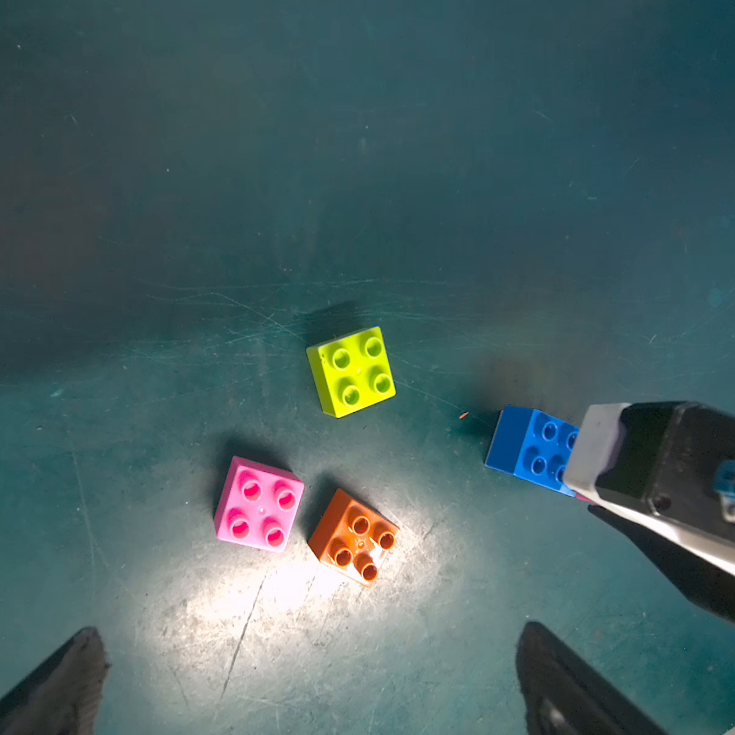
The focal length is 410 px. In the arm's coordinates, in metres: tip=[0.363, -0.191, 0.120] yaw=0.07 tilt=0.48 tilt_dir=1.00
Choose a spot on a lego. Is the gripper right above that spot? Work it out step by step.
Lego: at (263, 491)
Where the gripper would land: (254, 488)
Error right in the picture ≈ 0.004 m
Error up in the picture ≈ -0.002 m
Picture right, in the arm's axes = (cos(yaw), sin(yaw)) = (cos(0.07), sin(0.07)) = (0.998, 0.070)
Picture up, in the arm's axes = (-sin(yaw), cos(yaw)) = (-0.070, 0.998)
Move = error right × picture right + error up × picture up = 0.004 × (0.998, 0.070) + (-0.002) × (-0.070, 0.998) = (0.004, -0.002) m
New position = tip + move = (0.363, -0.191) + (0.004, -0.002) = (0.367, -0.193) m
Distance to move = √(0.004² + (-0.002)²) = 0.004 m
Lined up (within 0.02 m)? 0.004 < 0.02, so yes
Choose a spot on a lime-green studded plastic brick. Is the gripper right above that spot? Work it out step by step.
Lime-green studded plastic brick: at (348, 363)
Where the gripper would land: (254, 488)
Error right in the picture ≈ 0.042 m
Error up in the picture ≈ 0.049 m
Picture right, in the arm's axes = (cos(yaw), sin(yaw)) = (cos(0.07), sin(0.07)) = (0.998, 0.070)
Picture up, in the arm's axes = (-sin(yaw), cos(yaw)) = (-0.070, 0.998)
Move = error right × picture right + error up × picture up = 0.042 × (0.998, 0.070) + 0.049 × (-0.070, 0.998) = (0.038, 0.052) m
New position = tip + move = (0.363, -0.191) + (0.038, 0.052) = (0.401, -0.139) m
Distance to move = √(0.038² + 0.052²) = 0.064 m
Lined up (within 0.02 m)? 0.064 ≥ 0.02, so no
